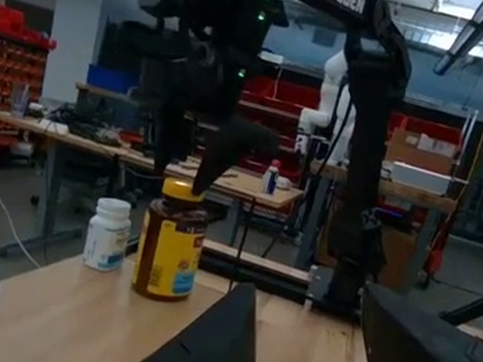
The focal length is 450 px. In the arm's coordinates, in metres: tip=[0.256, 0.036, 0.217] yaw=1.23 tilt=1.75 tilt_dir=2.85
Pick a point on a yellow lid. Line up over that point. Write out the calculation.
Yellow lid: pixel (178, 189)
Where the gripper would land: below the image
Gap right in the image ≈ -0.117 m
Gap up in the image ≈ 0.410 m
Image right, in the arm's axes = (cos(yaw), sin(yaw)) = (cos(1.23), sin(1.23)) = (0.334, 0.942)
Image up, in the arm's axes = (-sin(yaw), cos(yaw)) = (-0.942, 0.334)
Move = gap right · image right + gap up · image up = -0.117 · (0.334, 0.942) + 0.410 · (-0.942, 0.334) = (-0.425, 0.027) m
Goal = tip + move = (0.256, 0.036) + (-0.425, 0.027) = (-0.169, 0.063) m
Length of the move = √((-0.425)² + 0.027²) = 0.426 m
Lined up before the move (within 0.02 m)? 0.426 ≥ 0.02, so no
